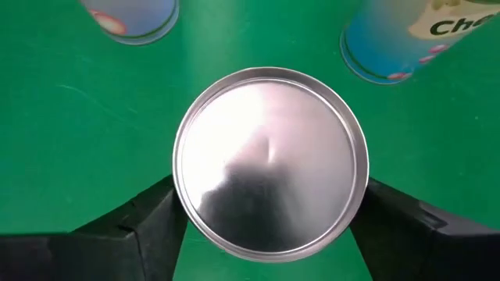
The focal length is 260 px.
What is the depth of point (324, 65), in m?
0.207
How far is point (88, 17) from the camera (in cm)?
21.2
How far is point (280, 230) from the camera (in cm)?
8.3
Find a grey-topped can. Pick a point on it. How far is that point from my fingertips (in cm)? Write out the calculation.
Where the fingertips would meet: at (270, 185), depth ≈ 10.9 cm
Grey-topped can: at (269, 165), depth ≈ 8.8 cm
Forward = object depth - fingertip depth = 8.8 - 10.9 = -2.1 cm
Right of the fingertips ≈ -0.2 cm
Down from the fingertips ≈ -1.0 cm
Distance = √(forward² + right² + down²) = √((-2.1)² + (-0.2)² + (-1.0)²) = 2.3 cm
